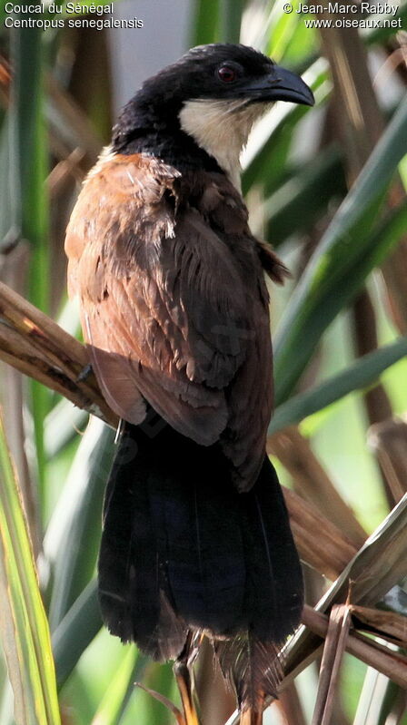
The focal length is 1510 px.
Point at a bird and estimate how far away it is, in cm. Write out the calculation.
Position in the image: (188, 370)
Edge pixels: (174, 66), (243, 706)
Span in the image = √((243 - 174)² + (706 - 66)²) = 644 px
Physical span ≈ 32.0 cm
Distance from the camera = focal length × physical span / span in the image = 1510 × 32.0 / 644 = 75.0 cm
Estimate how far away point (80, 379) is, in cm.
73.2
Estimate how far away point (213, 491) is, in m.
0.73
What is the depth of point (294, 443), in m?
0.87
